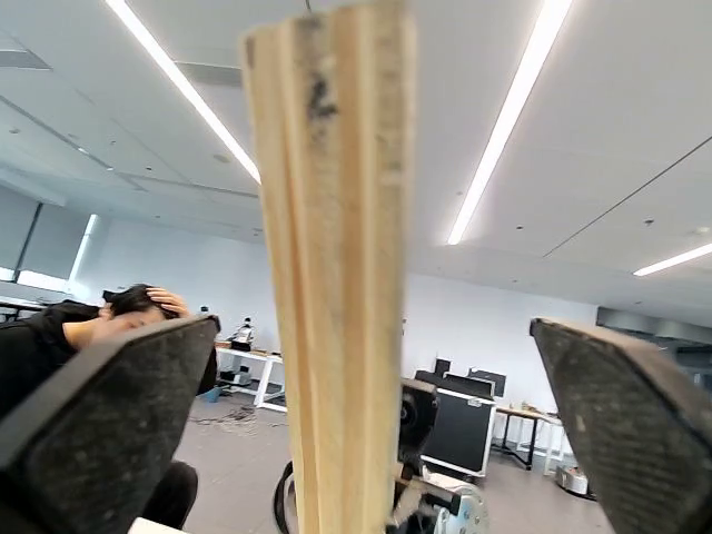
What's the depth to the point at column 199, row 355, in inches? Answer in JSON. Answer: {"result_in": 2.9}
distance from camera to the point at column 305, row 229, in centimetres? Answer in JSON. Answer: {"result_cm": 7.1}
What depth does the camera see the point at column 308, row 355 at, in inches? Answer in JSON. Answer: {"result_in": 3.2}
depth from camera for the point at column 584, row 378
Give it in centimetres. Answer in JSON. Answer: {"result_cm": 6.4}
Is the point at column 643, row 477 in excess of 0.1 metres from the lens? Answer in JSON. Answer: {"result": false}
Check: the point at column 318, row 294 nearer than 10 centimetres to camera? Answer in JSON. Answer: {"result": true}
